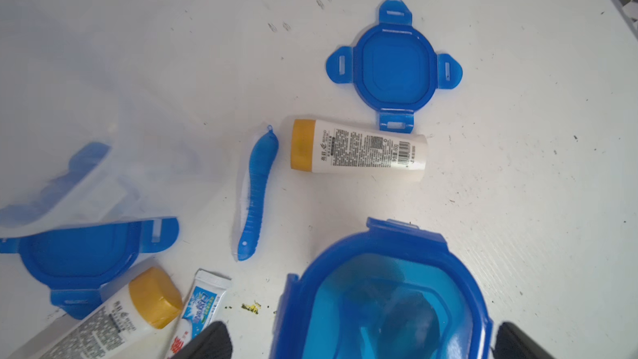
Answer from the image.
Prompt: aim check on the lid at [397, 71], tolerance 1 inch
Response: no

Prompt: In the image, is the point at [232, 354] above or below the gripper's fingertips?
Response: The point at [232, 354] appears below the gripper's fingertips in the image.

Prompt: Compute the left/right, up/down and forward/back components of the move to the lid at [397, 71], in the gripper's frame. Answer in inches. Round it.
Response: Measured from the fingertips in the gripper's frame, the lid at [397, 71] lies 2 inches to the right, 2 inches up and 8 inches forward.

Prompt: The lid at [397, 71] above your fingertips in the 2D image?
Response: Yes.

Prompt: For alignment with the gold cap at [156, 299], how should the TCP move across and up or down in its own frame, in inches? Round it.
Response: Shift 6 inches to the left and 3 inches down.

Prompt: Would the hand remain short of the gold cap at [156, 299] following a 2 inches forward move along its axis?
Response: yes

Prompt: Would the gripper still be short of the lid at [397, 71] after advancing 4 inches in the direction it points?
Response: yes

